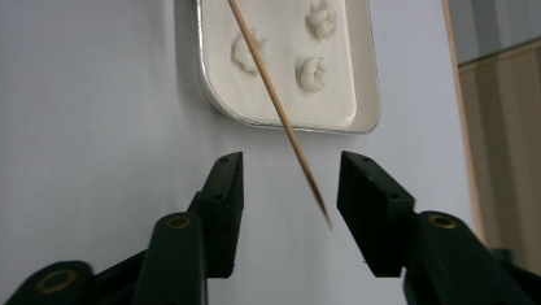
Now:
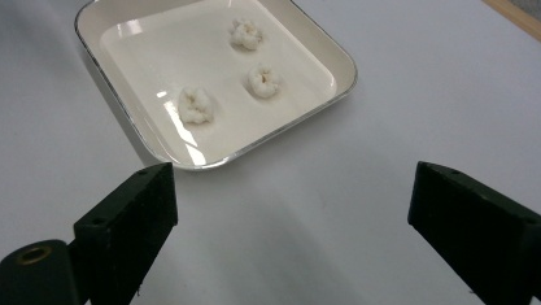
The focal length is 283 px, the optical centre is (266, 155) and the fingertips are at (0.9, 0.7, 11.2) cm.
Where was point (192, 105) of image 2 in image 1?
[251, 50]
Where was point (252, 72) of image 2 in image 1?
[312, 61]
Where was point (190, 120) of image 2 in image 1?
[242, 61]
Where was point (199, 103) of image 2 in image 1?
[260, 53]
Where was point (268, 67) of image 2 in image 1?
[324, 66]
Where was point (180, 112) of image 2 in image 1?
[237, 46]
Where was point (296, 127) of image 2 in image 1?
[310, 133]
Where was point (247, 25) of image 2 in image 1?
[330, 14]
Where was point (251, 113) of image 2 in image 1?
[286, 93]
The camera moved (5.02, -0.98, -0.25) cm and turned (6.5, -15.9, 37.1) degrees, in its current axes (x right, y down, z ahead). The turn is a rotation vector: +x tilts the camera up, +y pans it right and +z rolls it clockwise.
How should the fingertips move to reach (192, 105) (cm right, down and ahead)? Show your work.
In image 1: (251, 50)
Lens distortion: small
With the camera's turn undone = (251, 50) rotated by (-6.5, 15.9, -37.1) degrees = (275, 89)
Disparity in x = 275 − 192 = 83 px
Pixels from centre = 275 − 266 = 9 px
Depth = (focal length × move right − pixels from centre × move ahead) ÷ disparity = (283 × 5.02 − 9 × (-0.25)) ÷ 83 = (1420.66 − (-2.25)) ÷ 83 = 1422.91 ÷ 83 = 17.1 cm
Right of the camera = (x − centre x) × depth ÷ focal length = (192 − 266) × 17.1 ÷ 283 = -4.5 cm
Down from the camera = (y − centre y) × depth ÷ focal length = (105 − 155) × 17.1 ÷ 283 = -3.0 cm
From the fingertips = (right, down, depth) − fingertips = (-4.5, -3.0, 17.1) − (0.9, 0.7, 11.2) = (-5.4, -3.7, 5.9) cm
Is that point where the fingertips would close? no
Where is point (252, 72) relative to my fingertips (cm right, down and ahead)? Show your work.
In image 1: (312, 61)
Lens distortion: small
With the camera's turn undone = (312, 61) rotated by (-6.5, 15.9, -37.1) degrees = (330, 56)
Disparity in x = 330 − 252 = 78 px
Pixels from centre = 330 − 266 = 64 px
Depth = (focal length × move right − pixels from centre × move ahead) ÷ disparity = (283 × 5.02 − 64 × (-0.25)) ÷ 78 = (1420.66 − (-16)) ÷ 78 = 1436.66 ÷ 78 = 18.4 cm
Right of the camera = (x − centre x) × depth ÷ focal length = (252 − 266) × 18.4 ÷ 283 = -0.9 cm
Down from the camera = (y − centre y) × depth ÷ focal length = (72 − 155) × 18.4 ÷ 283 = -5.4 cm
From the fingertips = (right, down, depth) − fingertips = (-0.9, -5.4, 18.4) − (0.9, 0.7, 11.2) = (-1.8, -6.1, 7.2) cm
Is that point where the fingertips would close? no
